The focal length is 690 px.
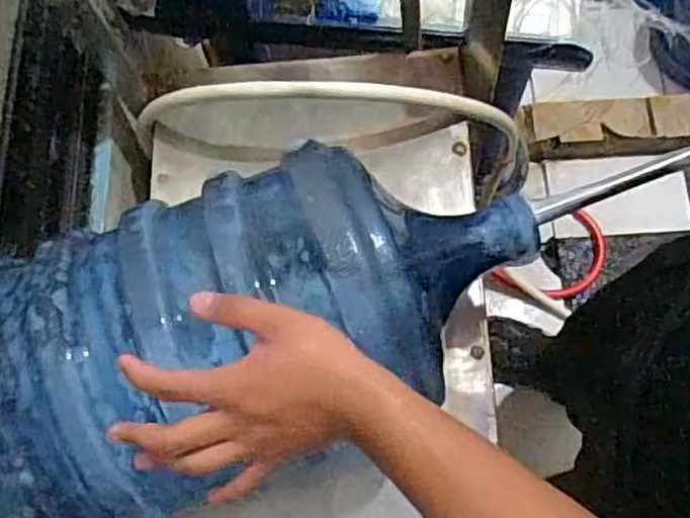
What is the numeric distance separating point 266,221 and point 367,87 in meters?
0.27

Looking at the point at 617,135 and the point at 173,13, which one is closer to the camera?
the point at 173,13

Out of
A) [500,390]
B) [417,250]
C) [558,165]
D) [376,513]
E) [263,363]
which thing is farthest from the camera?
[558,165]

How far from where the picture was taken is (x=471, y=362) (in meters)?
0.71

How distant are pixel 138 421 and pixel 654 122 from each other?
52.59 inches

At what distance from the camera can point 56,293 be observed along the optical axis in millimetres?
497

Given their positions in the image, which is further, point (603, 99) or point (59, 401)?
point (603, 99)

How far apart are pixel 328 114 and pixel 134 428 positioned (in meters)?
0.46

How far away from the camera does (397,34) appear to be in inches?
33.42

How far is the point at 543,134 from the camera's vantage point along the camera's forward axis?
1475 mm

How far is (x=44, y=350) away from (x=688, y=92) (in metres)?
1.44

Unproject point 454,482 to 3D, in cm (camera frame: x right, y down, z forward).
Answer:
(6.4, 13.1, 40.7)

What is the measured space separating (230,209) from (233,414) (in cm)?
14.7

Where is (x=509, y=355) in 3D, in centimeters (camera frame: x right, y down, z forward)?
(31.8, 18.7, 134.2)

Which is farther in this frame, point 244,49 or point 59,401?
point 244,49

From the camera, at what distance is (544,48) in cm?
82.8

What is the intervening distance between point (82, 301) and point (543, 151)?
119.7 centimetres

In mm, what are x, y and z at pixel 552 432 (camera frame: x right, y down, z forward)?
(388, 324, 1296)

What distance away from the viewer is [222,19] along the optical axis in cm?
87.7

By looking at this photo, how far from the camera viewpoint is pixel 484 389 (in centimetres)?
70.2

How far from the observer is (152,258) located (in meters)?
0.50

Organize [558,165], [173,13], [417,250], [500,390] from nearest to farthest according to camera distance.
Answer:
[417,250] < [173,13] < [500,390] < [558,165]

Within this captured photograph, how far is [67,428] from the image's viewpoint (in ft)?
1.57
